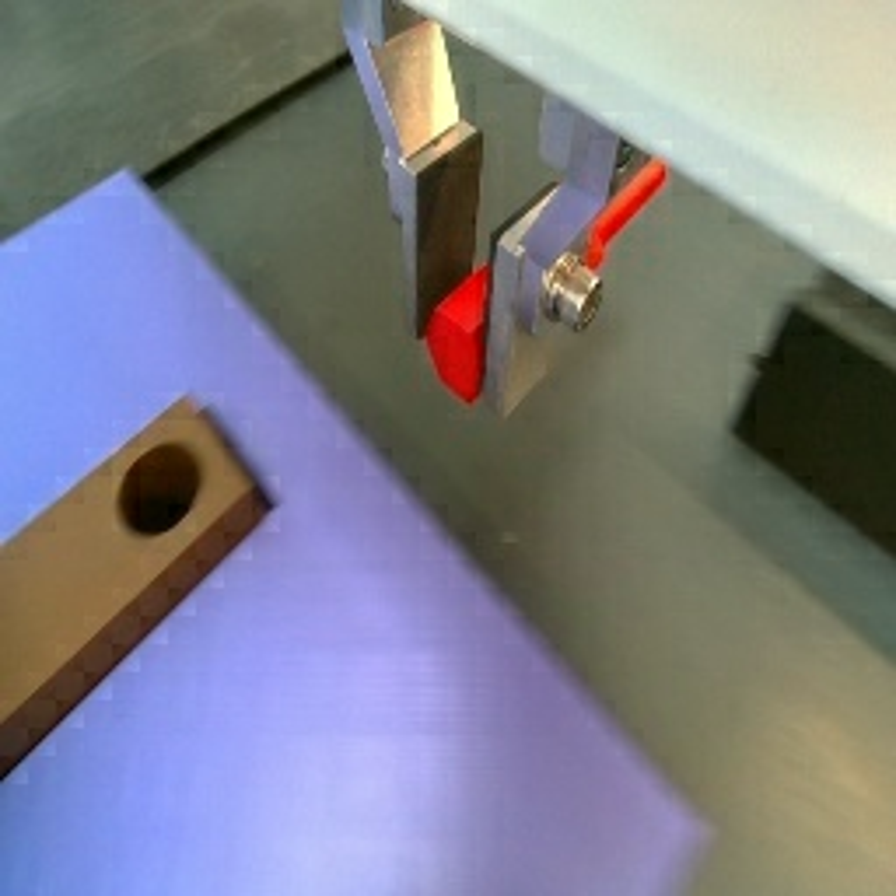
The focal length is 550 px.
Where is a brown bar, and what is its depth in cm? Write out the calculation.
Pixel: (124, 561)
Opposite edges: (32, 523), (143, 635)
Apparent span = sqrt((143 - 32)^2 + (635 - 523)^2) = 158 px
Actual span: about 3.1 cm
Distance from the camera = focal length * actual span / apparent span = 550 * 3.1 / 158 = 10.8 cm
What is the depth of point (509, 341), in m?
0.127
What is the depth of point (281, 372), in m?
0.150
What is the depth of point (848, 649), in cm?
16.3
